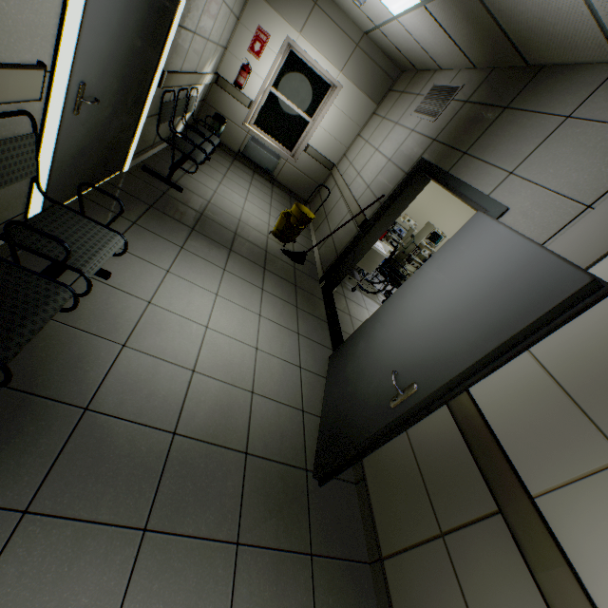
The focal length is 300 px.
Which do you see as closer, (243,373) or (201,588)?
(201,588)

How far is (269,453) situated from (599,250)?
7.87ft

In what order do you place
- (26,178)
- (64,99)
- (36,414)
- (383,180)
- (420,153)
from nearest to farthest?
(36,414), (26,178), (64,99), (420,153), (383,180)

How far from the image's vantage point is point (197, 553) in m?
1.54

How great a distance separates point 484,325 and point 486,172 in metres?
1.88

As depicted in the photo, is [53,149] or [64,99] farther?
[53,149]

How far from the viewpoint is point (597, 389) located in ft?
4.85

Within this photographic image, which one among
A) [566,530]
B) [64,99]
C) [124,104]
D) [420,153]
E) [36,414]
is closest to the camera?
[566,530]

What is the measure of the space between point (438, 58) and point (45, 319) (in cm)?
546

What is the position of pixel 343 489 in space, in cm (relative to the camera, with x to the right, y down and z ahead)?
(30, 142, 233)

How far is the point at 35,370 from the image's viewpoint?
1.68 metres

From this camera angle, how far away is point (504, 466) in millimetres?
1612

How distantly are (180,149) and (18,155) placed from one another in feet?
8.50

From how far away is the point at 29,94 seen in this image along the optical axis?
1596 mm

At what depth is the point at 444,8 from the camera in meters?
3.11

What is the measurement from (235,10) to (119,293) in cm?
531

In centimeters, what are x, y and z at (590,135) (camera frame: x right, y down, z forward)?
(197, -116, 209)

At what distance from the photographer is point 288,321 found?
3.51 meters

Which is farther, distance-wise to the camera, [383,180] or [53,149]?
[383,180]

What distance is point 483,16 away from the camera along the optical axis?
2775mm

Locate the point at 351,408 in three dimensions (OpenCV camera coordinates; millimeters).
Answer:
(365, 798, 2311)

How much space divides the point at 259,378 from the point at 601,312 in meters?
2.28

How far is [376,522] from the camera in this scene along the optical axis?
215 centimetres
